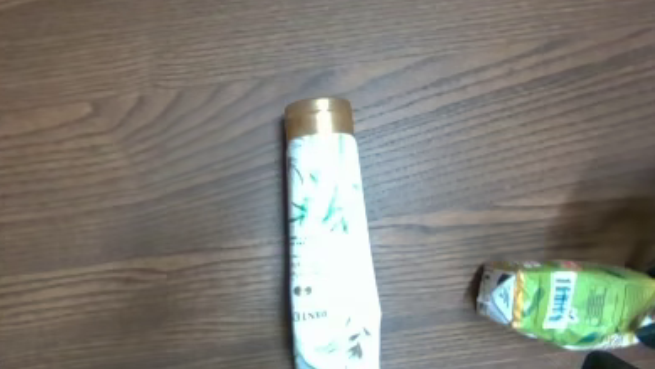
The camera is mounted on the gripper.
Q1. What is the distance between the camera and the spot at pixel (578, 258) in centimetres? Number only.
A1. 42.3

Q2. i need the depth for the spot at pixel (22, 135)
Answer in centimetres. Number only.
A2. 38.7

Q3. How far off is the spot at pixel (246, 172) from whoever took this picture in centimetres? Number only.
A3. 40.3

Q4. Depth reading at the spot at pixel (372, 32) in centimetres? Number only.
A4. 42.9

Q5. Guess how far the spot at pixel (374, 135) is from the lens. Answer in centimetres. Number only.
A5. 41.8

Q6. What's the straight distance from the spot at pixel (22, 135) over to the spot at pixel (516, 108) in centimetres? Number only.
A6. 37.4

